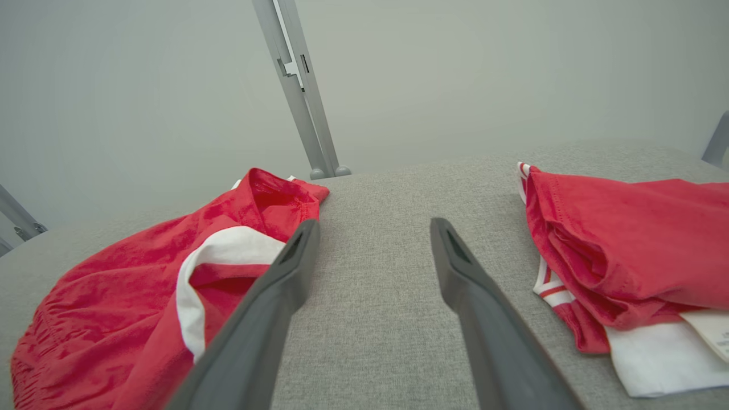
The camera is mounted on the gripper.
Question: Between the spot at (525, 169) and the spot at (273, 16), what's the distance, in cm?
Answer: 55.9 cm

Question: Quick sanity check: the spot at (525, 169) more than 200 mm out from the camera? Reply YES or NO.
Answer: YES

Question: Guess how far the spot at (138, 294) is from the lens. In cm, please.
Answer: 23.1 cm

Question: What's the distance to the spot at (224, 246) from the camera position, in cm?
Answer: 18.7 cm

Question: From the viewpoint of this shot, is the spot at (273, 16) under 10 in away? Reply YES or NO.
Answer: NO

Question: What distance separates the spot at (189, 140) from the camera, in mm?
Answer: 710 mm

